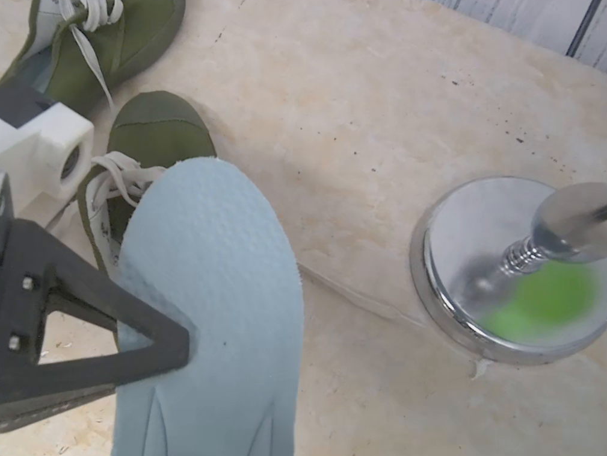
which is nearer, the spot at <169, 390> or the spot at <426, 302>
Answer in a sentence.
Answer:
From the camera's viewpoint, the closer of the spot at <169, 390> and the spot at <426, 302> is the spot at <169, 390>.
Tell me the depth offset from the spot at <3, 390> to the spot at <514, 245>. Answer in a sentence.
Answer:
Behind the spot at <3, 390>, at a greater camera distance, sits the spot at <514, 245>, by 267 mm.
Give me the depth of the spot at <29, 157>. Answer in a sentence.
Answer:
The depth of the spot at <29, 157> is 160 mm.
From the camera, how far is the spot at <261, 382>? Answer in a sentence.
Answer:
The camera depth at the spot at <261, 382> is 150 mm.
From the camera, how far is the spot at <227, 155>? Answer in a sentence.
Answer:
The range from the camera to the spot at <227, 155> is 393 mm.
